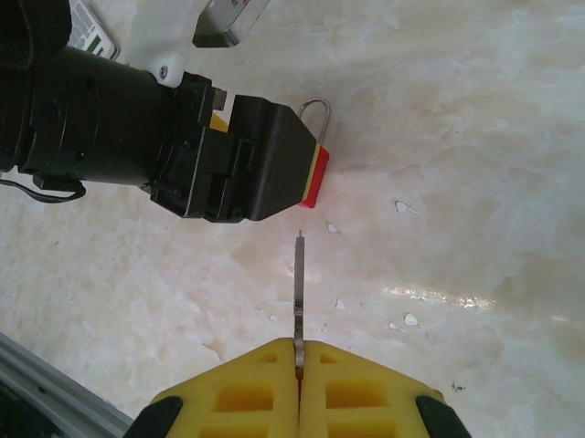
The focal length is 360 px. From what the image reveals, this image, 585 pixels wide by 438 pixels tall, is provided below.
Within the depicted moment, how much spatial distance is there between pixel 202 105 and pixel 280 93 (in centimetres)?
17.6

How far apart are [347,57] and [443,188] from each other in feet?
0.449

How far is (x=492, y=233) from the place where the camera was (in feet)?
0.685

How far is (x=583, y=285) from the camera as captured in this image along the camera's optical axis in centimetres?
18.3

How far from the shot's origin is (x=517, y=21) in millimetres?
227

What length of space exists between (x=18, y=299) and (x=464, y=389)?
534mm

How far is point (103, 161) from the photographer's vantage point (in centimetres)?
14.9

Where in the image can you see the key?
[298, 275]

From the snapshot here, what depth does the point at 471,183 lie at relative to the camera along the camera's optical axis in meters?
0.220

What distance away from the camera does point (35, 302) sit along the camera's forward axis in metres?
0.448

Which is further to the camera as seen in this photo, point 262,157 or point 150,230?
point 150,230

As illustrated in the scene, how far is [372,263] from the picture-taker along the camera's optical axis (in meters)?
0.241

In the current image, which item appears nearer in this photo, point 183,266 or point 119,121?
point 119,121

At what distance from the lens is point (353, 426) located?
0.058m

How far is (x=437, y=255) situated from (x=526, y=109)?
102mm

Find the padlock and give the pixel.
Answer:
(317, 179)

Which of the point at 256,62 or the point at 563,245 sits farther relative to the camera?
the point at 256,62

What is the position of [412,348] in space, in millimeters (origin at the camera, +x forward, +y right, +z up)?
(217, 73, -76)

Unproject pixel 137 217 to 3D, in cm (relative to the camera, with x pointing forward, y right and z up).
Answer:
(38.0, -16.4, 0.6)
